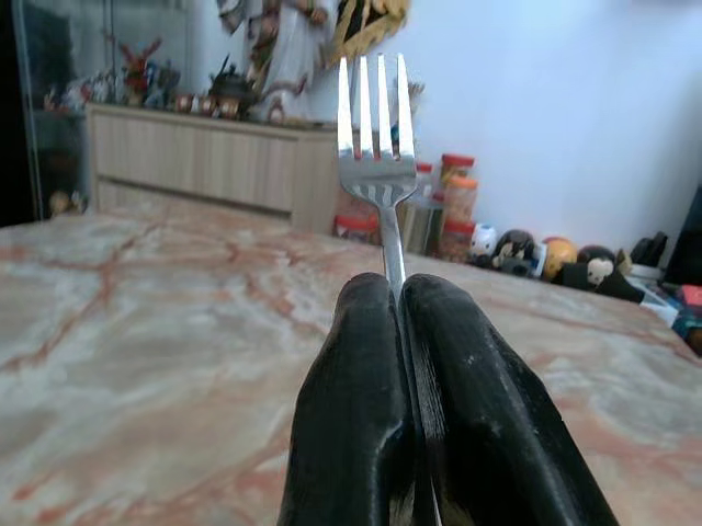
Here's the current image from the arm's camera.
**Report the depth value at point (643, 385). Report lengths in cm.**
42.9 centimetres.

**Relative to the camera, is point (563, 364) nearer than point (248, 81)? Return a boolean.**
True

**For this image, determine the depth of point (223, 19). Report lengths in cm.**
141.4 centimetres.

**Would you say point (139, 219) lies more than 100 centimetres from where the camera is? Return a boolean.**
False

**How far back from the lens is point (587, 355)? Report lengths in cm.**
47.4 centimetres.

